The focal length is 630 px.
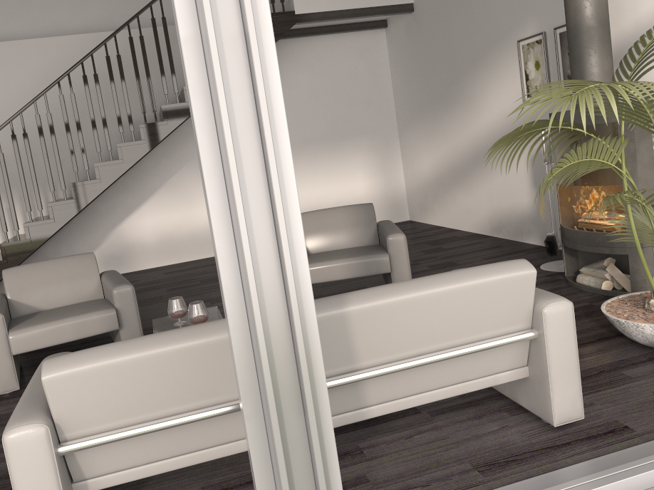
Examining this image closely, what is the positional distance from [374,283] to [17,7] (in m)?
6.34

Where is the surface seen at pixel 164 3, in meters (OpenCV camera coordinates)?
(-2.29, -3.40, 8.73)

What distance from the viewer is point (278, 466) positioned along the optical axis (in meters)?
1.67

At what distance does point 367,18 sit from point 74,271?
17.6 feet

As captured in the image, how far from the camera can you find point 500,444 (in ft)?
8.28

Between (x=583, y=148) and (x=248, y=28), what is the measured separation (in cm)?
197

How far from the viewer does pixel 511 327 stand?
98.8 inches

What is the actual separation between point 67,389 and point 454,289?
4.50 ft

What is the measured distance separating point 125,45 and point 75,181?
1.80m

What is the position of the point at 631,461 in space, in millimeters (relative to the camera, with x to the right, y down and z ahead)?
(1012, 720, 2143)

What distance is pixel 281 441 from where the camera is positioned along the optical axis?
1658 mm

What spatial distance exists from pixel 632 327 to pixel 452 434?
1.16 metres

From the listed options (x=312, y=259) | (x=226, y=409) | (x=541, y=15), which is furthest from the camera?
(x=541, y=15)

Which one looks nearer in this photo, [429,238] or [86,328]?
[86,328]

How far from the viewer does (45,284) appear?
178 inches

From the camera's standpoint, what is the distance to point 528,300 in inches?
97.5

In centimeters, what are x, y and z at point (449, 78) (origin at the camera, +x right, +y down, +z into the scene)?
(140, -189, 714)

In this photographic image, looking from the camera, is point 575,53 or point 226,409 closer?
point 226,409

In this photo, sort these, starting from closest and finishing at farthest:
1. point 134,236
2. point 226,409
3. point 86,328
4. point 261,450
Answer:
point 261,450 < point 226,409 < point 86,328 < point 134,236

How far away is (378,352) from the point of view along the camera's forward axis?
7.73 feet

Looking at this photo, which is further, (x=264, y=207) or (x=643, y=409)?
(x=643, y=409)

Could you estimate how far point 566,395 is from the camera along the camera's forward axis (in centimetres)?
252

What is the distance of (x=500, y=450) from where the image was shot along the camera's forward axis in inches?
97.7
